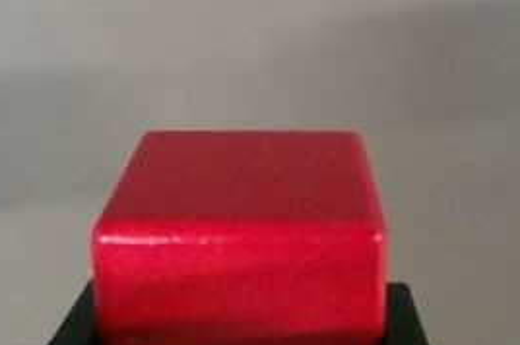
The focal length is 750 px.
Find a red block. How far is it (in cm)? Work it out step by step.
Location: (239, 241)
Edges: (96, 299), (383, 299)
Apparent size = 383 - 96 = 287 px
True size: about 5.0 cm
Distance from the camera = focal length * true size / apparent size = 750 * 5.0 / 287 = 13.1 cm
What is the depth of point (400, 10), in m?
0.313
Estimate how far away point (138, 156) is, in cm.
16.1
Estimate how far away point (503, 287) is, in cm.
35.7
